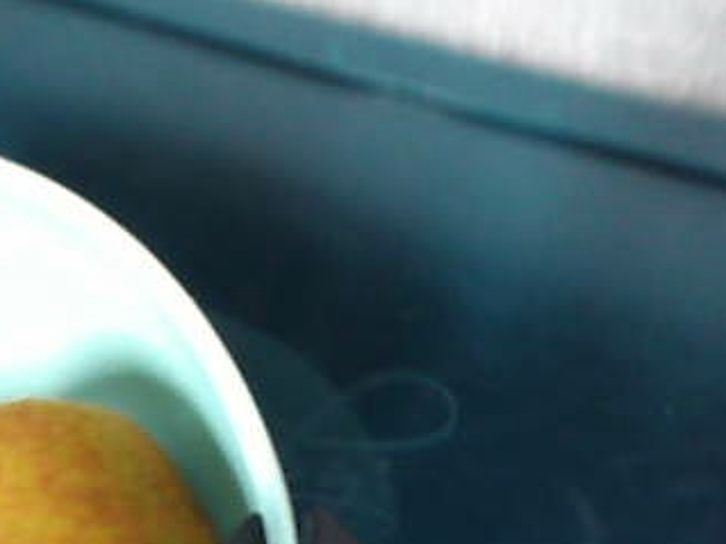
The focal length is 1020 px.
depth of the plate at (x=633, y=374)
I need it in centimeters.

16.8 centimeters

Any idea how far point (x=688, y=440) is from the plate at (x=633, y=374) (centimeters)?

1.3 centimeters

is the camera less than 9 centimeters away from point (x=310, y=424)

no

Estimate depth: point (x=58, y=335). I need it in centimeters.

14.7 centimeters

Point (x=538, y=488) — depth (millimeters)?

166 millimeters

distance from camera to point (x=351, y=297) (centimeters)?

17.6 centimeters

